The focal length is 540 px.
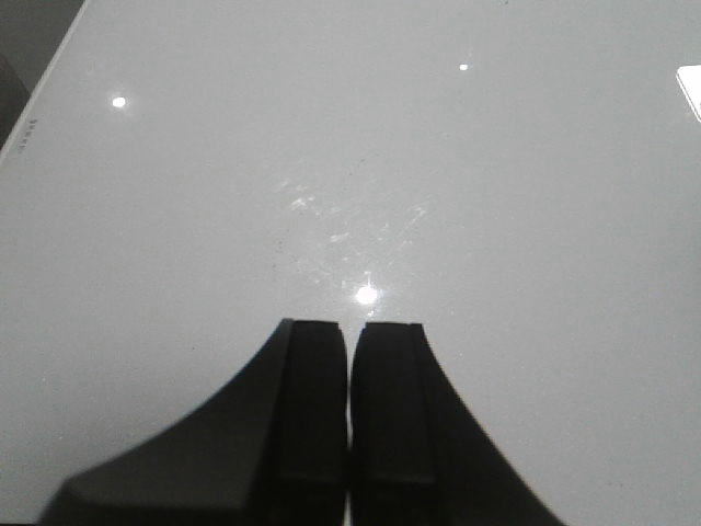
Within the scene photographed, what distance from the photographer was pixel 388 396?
3.53 inches

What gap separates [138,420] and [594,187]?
33.9 centimetres

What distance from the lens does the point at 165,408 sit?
320 millimetres

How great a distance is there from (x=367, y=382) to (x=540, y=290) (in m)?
0.275

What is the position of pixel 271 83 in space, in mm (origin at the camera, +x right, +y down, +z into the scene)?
(-75, -145, 504)

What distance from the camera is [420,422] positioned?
8.3 centimetres

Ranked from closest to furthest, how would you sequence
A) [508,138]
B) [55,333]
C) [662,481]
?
[662,481], [55,333], [508,138]

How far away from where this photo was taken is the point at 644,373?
30.4 centimetres

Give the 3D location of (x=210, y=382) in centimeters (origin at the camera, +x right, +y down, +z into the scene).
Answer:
(-8.5, 8.7, 32.7)

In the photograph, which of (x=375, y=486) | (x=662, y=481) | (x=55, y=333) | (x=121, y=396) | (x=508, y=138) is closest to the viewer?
(x=375, y=486)

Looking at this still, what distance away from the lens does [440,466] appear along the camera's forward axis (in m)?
0.074

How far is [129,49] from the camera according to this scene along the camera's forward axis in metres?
0.563

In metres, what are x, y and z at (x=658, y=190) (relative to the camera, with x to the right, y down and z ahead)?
(0.216, -0.034, 0.380)

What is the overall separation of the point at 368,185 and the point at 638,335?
20.6 cm

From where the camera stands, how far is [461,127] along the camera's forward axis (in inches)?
17.35

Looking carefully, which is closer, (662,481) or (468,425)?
(468,425)

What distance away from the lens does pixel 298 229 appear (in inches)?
15.48

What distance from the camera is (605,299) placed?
0.334 m

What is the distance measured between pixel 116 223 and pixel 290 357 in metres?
0.359

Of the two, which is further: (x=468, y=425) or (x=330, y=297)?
(x=330, y=297)

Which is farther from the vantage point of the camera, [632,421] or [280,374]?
[632,421]

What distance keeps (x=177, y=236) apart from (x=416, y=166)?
0.190 meters

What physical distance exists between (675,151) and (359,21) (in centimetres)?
31.7
